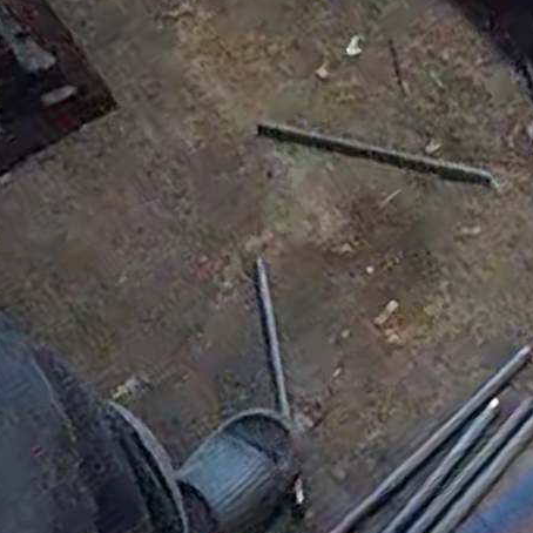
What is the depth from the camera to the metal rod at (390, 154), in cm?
125.9
